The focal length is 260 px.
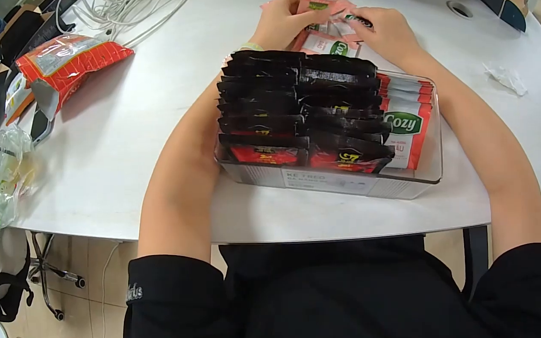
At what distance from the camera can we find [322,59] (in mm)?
219

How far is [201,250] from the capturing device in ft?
0.729

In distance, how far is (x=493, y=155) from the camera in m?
0.217

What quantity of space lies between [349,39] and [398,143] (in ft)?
0.648

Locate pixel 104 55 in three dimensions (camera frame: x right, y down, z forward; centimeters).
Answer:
(-29.8, -20.7, 36.8)

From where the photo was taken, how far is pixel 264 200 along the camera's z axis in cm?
27.7

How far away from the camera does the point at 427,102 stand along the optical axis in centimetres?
22.1

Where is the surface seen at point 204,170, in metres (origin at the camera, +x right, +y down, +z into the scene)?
(-0.063, 0.001, 0.243)

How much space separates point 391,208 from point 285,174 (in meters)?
0.123

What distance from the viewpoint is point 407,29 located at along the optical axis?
28.6 cm

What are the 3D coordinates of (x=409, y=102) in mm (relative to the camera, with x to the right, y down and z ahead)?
(136, -69, 228)

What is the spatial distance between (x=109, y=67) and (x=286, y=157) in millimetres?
417

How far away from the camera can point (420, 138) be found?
0.243m

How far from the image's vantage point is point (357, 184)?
23.2cm

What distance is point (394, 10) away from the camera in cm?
28.2
